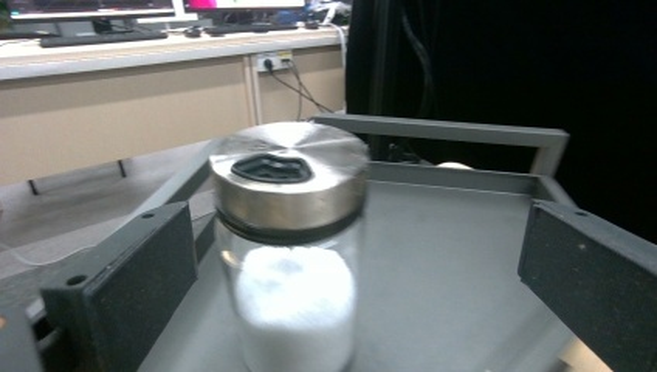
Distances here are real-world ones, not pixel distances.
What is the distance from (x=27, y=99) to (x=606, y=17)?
1.71 metres

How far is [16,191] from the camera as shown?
1702 millimetres

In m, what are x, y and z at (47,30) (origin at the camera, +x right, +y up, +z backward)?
(-1.301, 0.724, -1.547)

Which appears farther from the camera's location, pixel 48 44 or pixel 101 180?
pixel 101 180

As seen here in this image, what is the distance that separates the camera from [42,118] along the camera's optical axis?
1218mm

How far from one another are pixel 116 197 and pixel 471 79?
5.476ft

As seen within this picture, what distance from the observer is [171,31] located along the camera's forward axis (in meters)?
1.58

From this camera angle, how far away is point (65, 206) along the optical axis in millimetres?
1590

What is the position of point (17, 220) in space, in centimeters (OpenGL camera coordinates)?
(-138.9, -15.3, -149.4)

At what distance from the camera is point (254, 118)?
1.59 meters

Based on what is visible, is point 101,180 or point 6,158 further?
point 101,180

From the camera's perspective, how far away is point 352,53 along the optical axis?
127.1cm

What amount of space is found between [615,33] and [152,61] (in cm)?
142.0

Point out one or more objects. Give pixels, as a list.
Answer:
- steel lid (293, 205)

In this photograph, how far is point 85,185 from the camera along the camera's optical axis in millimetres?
1768

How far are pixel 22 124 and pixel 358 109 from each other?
1235mm

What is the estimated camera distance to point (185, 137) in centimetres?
148.6
